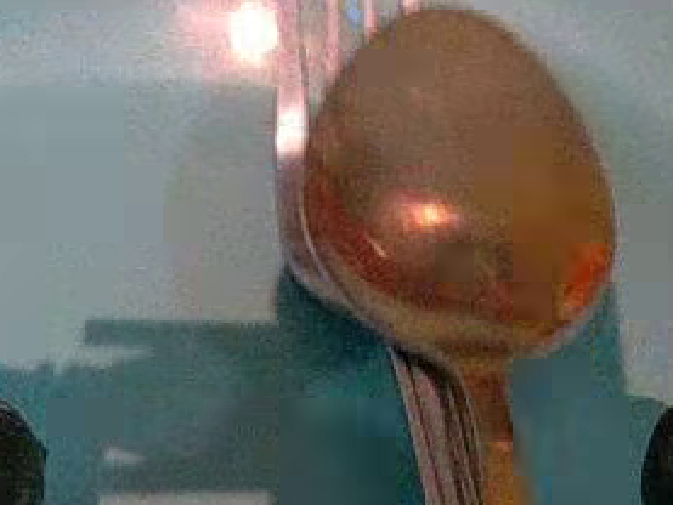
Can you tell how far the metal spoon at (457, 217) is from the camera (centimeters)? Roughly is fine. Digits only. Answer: 11
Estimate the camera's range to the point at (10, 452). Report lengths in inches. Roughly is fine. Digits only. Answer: 3
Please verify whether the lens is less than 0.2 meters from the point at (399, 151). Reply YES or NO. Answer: YES.
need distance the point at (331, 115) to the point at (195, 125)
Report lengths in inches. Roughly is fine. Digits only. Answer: 1
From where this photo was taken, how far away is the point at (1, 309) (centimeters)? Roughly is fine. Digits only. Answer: 12
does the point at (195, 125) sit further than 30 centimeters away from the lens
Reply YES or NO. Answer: NO.
